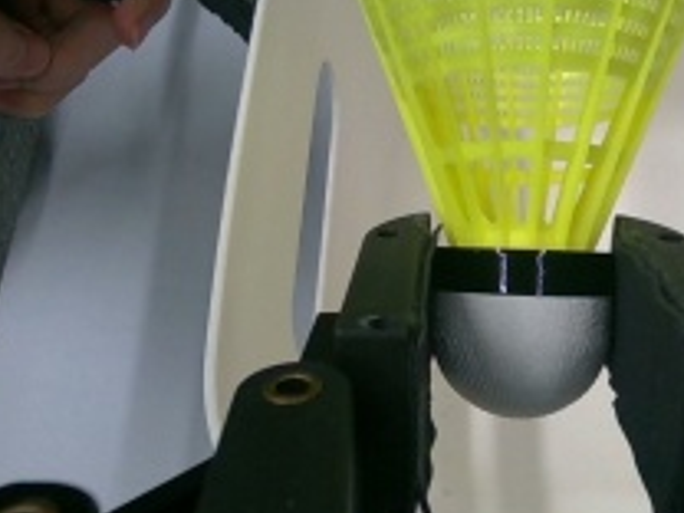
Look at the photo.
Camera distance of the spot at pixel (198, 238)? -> 0.308 m
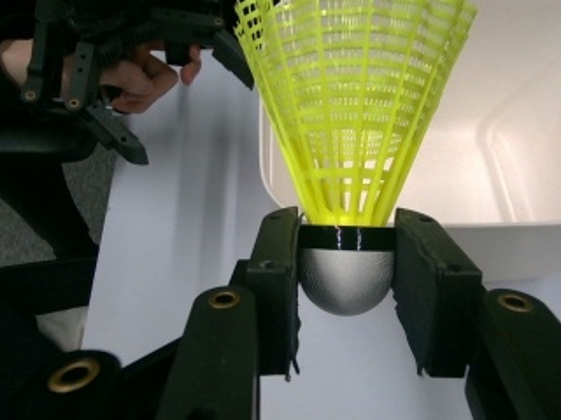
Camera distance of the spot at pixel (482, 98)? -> 0.356 m
